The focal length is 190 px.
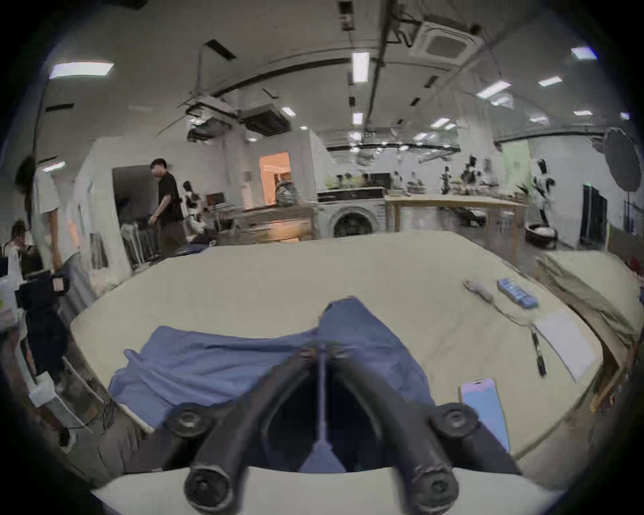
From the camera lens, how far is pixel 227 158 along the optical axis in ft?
17.97

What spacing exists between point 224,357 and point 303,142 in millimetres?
6831

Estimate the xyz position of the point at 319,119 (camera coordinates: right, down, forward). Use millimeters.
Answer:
(-90, -6110, 7037)

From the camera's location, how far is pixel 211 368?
0.32m

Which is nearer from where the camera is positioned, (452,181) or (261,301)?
(261,301)

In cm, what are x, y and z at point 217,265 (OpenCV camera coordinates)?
(-55.3, 4.3, 91.5)

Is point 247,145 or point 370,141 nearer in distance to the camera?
point 247,145

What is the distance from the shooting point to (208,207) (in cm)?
501.6

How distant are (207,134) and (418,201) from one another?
6.49 meters

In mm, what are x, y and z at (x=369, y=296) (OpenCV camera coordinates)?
(138, 113, 530)

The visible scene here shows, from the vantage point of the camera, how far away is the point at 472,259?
646mm

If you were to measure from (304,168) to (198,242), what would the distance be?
4312mm

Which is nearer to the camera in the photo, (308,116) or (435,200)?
(435,200)

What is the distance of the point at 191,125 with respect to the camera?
4123 mm

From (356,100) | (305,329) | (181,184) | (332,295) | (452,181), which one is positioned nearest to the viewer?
(305,329)

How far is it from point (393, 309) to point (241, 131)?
7341 mm

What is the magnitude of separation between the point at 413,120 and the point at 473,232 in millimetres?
6468

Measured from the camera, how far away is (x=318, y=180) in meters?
6.58

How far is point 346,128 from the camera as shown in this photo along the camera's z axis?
707.3 cm

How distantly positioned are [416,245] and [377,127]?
8.40 m

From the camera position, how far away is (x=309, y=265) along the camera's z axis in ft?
2.65

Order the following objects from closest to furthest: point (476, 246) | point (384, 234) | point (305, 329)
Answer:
1. point (305, 329)
2. point (476, 246)
3. point (384, 234)

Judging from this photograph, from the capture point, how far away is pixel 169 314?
497 mm
